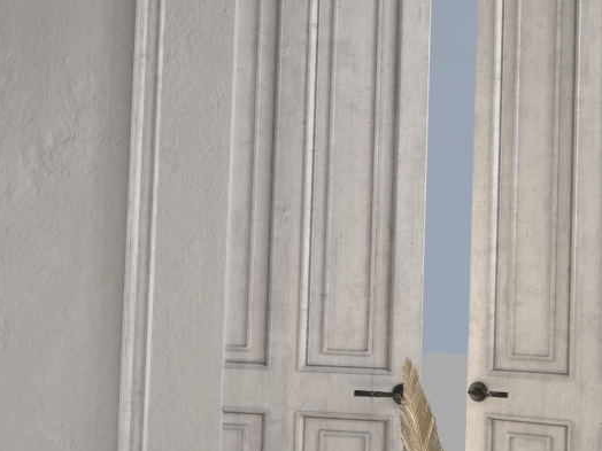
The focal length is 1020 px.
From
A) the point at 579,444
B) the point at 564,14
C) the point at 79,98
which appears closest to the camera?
the point at 579,444

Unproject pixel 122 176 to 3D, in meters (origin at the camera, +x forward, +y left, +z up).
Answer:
(4.21, 0.73, 0.20)

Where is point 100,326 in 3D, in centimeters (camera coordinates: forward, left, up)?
(417, 82, -41)

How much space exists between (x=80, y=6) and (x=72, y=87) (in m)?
0.35

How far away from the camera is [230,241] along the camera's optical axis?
4084mm

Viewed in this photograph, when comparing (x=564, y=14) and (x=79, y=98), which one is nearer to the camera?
(x=564, y=14)

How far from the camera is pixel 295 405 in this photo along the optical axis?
3913mm

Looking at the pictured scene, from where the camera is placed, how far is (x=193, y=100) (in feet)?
13.6

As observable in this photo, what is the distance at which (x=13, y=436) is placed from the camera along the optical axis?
424 centimetres

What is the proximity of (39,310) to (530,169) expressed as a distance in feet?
6.87

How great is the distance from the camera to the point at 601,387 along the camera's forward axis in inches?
147

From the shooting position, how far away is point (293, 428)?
12.8ft

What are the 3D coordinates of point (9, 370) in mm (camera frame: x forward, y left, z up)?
(4277, 1216, -606)

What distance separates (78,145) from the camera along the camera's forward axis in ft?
14.1

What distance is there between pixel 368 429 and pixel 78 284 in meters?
1.34

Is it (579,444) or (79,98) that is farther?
(79,98)

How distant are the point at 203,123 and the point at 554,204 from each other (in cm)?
143

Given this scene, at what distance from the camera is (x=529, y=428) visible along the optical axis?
3939mm

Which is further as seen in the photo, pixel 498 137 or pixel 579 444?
pixel 498 137

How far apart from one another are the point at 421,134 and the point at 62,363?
173cm

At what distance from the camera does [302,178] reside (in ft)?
13.1

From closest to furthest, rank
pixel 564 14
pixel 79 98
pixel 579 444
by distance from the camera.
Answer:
pixel 579 444
pixel 564 14
pixel 79 98

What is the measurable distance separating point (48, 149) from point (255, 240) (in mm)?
990
